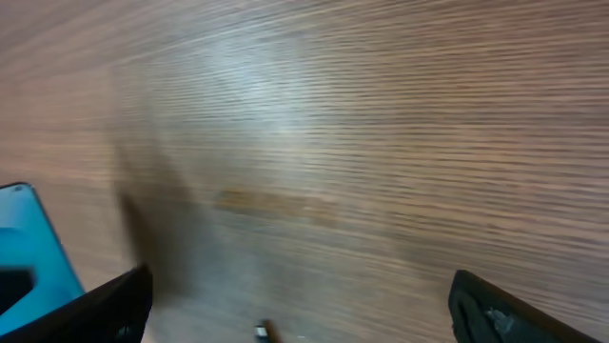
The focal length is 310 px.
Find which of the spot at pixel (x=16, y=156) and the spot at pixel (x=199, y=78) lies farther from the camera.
spot at pixel (x=16, y=156)
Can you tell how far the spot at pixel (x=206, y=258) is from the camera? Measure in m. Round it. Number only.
0.22
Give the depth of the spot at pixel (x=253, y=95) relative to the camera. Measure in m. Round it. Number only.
0.19
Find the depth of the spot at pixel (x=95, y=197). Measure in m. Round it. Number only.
0.28
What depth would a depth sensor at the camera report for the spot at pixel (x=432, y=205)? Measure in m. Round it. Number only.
0.15
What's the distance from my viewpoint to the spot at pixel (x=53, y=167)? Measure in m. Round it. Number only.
0.30
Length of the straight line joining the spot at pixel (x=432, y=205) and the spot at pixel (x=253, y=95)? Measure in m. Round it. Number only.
0.12
